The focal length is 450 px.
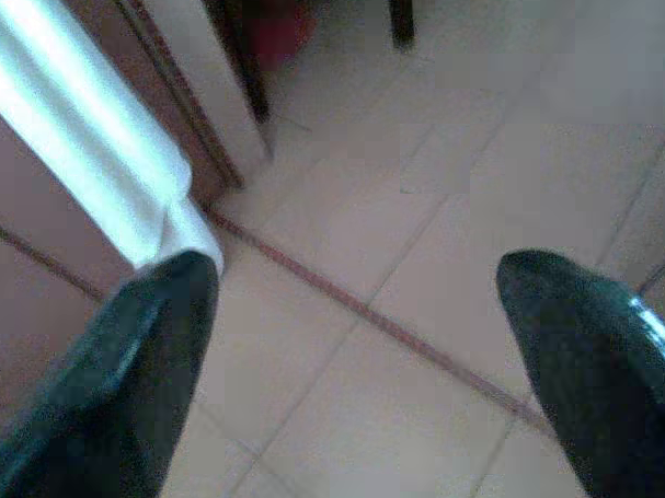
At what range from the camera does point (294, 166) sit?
37.77 inches

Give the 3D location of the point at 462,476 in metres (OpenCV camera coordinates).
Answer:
(0.190, 0.333, 0.647)

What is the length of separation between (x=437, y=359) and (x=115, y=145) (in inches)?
23.03

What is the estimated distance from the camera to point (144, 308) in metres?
0.07

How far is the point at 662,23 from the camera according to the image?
0.91 metres

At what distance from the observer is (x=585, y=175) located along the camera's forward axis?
2.691ft

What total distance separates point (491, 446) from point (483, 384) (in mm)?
88

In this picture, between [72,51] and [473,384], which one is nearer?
[72,51]

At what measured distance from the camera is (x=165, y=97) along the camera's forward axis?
0.75 metres

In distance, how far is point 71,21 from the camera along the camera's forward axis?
0.47m

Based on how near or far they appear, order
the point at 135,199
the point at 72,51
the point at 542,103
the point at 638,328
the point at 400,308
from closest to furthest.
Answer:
the point at 638,328 → the point at 72,51 → the point at 135,199 → the point at 400,308 → the point at 542,103

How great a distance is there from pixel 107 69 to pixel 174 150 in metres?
0.15

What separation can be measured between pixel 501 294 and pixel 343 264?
0.74 m

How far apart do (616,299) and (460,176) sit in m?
0.84

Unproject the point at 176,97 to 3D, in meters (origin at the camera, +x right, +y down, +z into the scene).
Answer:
(-0.275, -0.267, 0.767)

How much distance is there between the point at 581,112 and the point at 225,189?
745 mm

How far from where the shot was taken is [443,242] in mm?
820

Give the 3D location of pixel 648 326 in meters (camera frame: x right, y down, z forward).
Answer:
(0.045, 0.011, 0.063)

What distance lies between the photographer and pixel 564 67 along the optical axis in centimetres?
91.8

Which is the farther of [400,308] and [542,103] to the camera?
[542,103]

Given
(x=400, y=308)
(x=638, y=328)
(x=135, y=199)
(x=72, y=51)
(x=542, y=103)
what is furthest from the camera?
(x=542, y=103)

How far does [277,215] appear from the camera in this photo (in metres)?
0.91

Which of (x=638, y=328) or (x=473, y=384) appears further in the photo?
(x=473, y=384)
